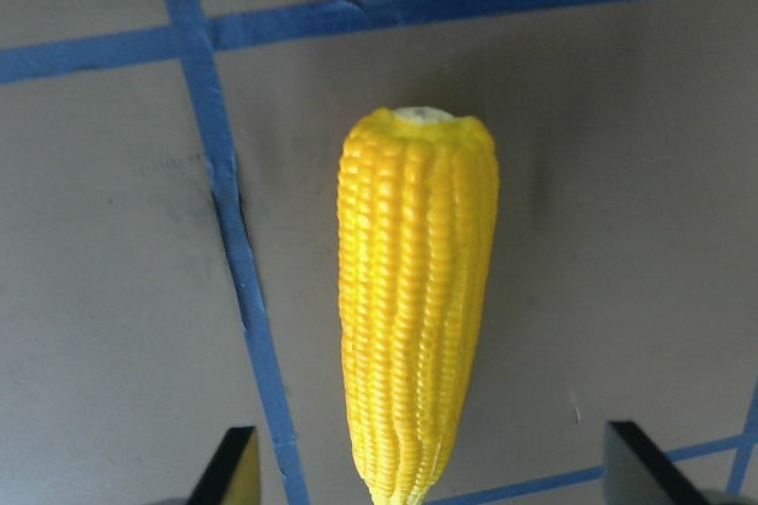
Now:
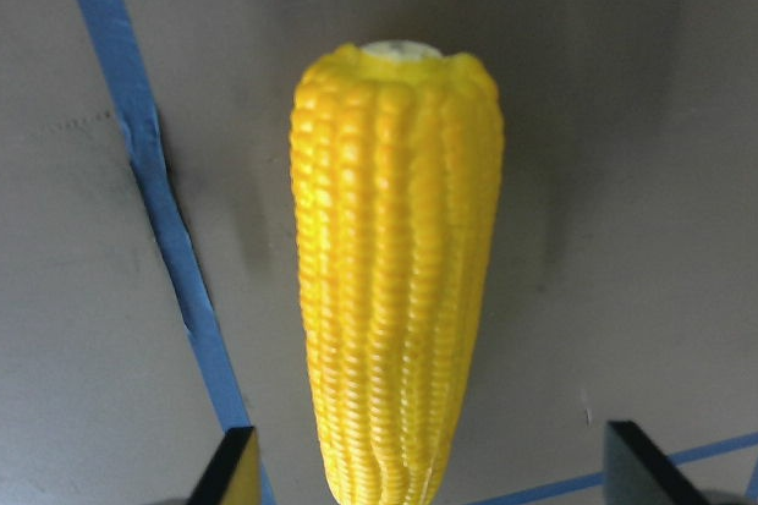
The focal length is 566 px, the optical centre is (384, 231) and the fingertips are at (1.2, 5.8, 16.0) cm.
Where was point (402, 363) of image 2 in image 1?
[419, 351]
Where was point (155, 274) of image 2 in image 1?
[223, 281]
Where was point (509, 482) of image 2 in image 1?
[508, 476]
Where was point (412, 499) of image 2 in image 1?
[424, 471]
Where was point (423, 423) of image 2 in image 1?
[434, 402]
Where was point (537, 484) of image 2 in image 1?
[534, 478]
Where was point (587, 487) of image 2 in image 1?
[581, 481]
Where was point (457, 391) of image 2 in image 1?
[462, 378]
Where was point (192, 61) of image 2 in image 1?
[264, 119]
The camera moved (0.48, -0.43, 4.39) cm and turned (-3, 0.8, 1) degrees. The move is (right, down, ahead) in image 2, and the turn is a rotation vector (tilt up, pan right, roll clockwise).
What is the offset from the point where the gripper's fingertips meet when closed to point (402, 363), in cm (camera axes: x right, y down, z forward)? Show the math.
Same point in image 1: (419, 351)
Lens distortion: small
With the camera's turn undone = (419, 351) rotated by (3, -0.8, -1) degrees = (413, 320)
Disparity in y = 320 - 363 = -43 px
Pixels from centre = 320 - 231 = 89 px
Depth = (focal length * move down - pixels from centre * move ahead) / disparity = (566 * (-0.43) - 89 * 4.39) / (-43) = (-243.38 - 390.71) / (-43) = -634.09 / (-43) = 14.7 cm
Right of the camera = (x - centre x) * depth / focal length = (402 - 384) * 14.7 / 566 = 0.5 cm
Down from the camera = (y - centre y) * depth / focal length = (363 - 231) * 14.7 / 566 = 3.4 cm
From the fingertips = (right, down, depth) - fingertips = (0.5, 3.4, 14.7) - (1.2, 5.8, 16.0) = (-0.7, -2.4, -1.3) cm
Between the fingers? no
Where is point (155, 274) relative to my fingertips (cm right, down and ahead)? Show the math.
Same point in image 1: (223, 281)
Lens distortion: small
With the camera's turn undone = (223, 281) rotated by (3, -0.8, -1) degrees = (216, 254)
Disparity in x = 216 - 155 = 61 px
Pixels from centre = 216 - 384 = -168 px
Depth = (focal length * move right - pixels from centre * move ahead) / disparity = (566 * 0.48 - (-168) * 4.39) / 61 = (271.68 - (-737.52)) / 61 = 1009.2 / 61 = 16.5 cm
Right of the camera = (x - centre x) * depth / focal length = (155 - 384) * 16.5 / 566 = -6.7 cm
Down from the camera = (y - centre y) * depth / focal length = (274 - 231) * 16.5 / 566 = 1.3 cm
From the fingertips = (right, down, depth) - fingertips = (-6.7, 1.3, 16.5) - (1.2, 5.8, 16.0) = (-7.9, -4.5, 0.5) cm
Between the fingers? no
